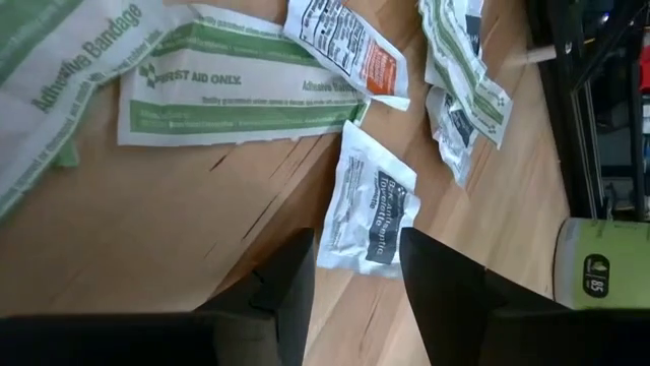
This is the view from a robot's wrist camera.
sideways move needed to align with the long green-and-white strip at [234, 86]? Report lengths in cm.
left by 3.7 cm
